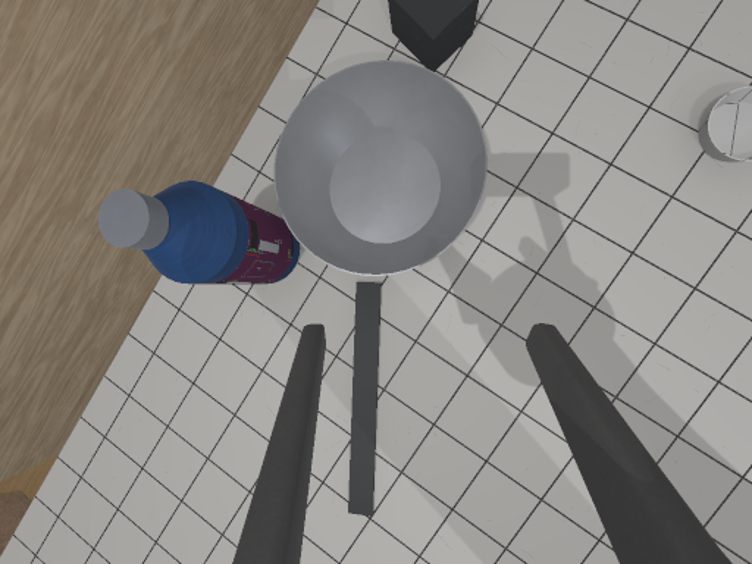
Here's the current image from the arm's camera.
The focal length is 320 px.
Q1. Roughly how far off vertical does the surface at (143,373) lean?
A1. 90 deg

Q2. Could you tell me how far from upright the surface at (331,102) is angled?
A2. 25 deg

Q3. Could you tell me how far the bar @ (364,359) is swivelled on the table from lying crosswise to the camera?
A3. 88 deg

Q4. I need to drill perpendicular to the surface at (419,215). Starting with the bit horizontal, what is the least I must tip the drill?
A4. 89 deg

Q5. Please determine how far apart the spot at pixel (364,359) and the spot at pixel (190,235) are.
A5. 18 cm

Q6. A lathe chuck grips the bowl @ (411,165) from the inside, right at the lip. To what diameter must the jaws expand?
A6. 16 cm

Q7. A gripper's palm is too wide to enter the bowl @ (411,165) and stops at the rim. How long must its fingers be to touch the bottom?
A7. 5 cm

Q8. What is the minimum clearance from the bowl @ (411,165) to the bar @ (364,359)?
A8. 3 cm

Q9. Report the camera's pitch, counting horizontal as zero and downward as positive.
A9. 81 deg

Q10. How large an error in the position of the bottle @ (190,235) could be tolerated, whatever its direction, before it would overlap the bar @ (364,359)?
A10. 6 cm

